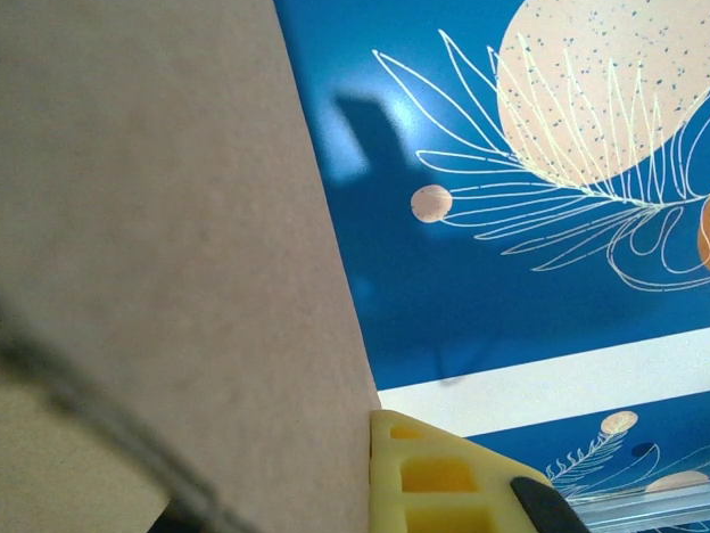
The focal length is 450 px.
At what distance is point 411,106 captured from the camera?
1.081 feet

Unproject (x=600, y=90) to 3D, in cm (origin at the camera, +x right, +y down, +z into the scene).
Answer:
(18.5, -13.3, 33.3)

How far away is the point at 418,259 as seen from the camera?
0.410 meters

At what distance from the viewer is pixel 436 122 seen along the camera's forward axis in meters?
0.338

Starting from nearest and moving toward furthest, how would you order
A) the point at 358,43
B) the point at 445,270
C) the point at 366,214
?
the point at 358,43
the point at 366,214
the point at 445,270

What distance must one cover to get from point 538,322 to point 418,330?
129mm

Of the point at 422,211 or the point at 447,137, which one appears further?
the point at 422,211

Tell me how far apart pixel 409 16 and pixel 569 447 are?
23.20 inches

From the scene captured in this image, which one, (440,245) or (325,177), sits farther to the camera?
(440,245)

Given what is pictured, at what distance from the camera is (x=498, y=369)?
0.509 meters

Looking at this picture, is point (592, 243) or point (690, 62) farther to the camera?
point (592, 243)

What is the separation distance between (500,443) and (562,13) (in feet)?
1.655

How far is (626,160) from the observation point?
1.206ft

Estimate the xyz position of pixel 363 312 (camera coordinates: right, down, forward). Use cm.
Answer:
(0.8, 4.5, 44.3)

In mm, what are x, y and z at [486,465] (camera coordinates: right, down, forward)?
(20, 30, 67)

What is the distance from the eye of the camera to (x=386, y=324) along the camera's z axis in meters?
0.454

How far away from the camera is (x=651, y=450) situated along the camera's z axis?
0.640 metres

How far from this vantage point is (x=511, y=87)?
32.7 centimetres

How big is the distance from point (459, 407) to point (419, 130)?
351 mm

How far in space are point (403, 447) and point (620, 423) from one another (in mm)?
651

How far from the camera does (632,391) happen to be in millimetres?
553

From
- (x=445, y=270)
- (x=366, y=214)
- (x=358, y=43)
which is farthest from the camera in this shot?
(x=445, y=270)

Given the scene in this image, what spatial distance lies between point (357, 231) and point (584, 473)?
554 millimetres
